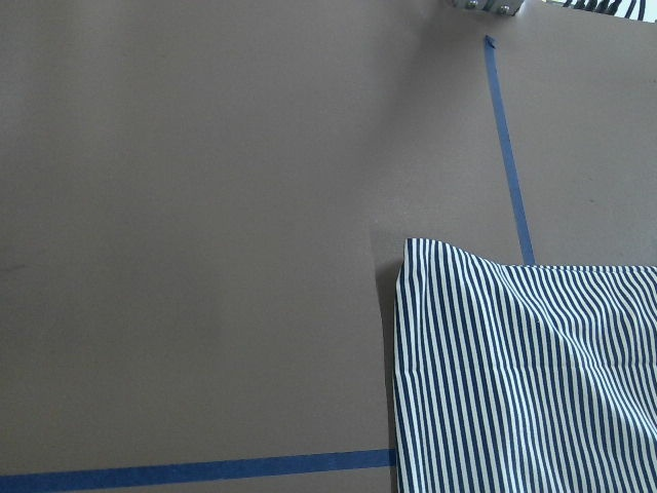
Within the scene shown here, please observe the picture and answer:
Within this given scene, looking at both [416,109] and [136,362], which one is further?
[416,109]

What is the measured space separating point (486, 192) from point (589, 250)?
0.318 ft

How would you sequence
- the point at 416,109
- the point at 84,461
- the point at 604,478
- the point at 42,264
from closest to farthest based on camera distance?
the point at 84,461 < the point at 42,264 < the point at 604,478 < the point at 416,109

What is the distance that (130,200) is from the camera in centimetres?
31.4

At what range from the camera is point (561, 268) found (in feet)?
1.215

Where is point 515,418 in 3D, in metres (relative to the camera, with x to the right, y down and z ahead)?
(0.124, 0.112, 0.316)

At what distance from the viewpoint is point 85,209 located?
0.306 m

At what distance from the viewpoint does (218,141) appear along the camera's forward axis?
1.124ft

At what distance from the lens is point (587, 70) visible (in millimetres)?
454

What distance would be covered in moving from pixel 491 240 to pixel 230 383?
219 millimetres

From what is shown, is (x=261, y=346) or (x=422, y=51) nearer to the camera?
(x=261, y=346)

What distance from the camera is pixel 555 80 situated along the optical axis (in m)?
0.440

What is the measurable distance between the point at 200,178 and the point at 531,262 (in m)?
0.255

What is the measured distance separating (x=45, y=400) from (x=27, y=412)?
11 mm

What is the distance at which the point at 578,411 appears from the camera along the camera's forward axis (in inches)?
12.92

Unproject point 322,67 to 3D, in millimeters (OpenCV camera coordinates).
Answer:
(-5, -147, 385)

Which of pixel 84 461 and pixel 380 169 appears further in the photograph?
pixel 380 169

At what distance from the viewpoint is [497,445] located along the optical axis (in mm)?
308

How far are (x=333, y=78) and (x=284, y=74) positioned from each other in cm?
3.9

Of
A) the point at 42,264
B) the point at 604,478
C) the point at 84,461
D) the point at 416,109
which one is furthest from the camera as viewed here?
the point at 416,109

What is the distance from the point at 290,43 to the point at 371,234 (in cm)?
17.2

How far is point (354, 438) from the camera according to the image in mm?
297

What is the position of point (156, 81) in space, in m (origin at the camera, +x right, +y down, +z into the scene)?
(-0.126, -0.122, 0.347)
